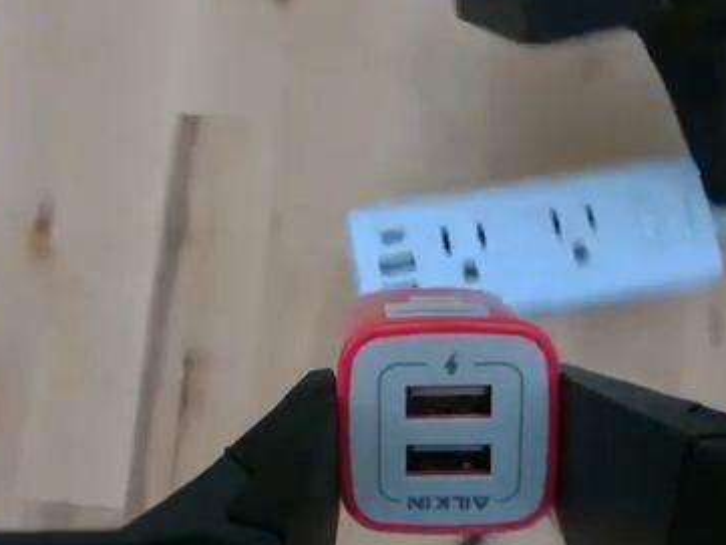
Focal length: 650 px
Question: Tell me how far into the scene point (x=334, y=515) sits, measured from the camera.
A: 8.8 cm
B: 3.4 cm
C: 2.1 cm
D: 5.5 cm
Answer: A: 8.8 cm

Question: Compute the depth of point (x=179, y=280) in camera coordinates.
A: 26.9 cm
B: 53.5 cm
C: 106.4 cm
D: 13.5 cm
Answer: A: 26.9 cm

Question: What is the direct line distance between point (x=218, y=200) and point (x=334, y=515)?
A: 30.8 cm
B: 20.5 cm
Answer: B: 20.5 cm

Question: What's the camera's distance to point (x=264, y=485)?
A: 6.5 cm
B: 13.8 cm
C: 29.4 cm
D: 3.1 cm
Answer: A: 6.5 cm

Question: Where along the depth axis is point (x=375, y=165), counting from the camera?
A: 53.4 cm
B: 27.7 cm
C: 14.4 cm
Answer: B: 27.7 cm

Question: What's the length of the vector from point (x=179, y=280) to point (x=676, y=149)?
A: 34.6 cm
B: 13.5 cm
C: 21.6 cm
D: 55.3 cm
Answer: C: 21.6 cm

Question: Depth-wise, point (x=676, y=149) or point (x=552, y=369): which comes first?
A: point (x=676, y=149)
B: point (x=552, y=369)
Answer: B: point (x=552, y=369)

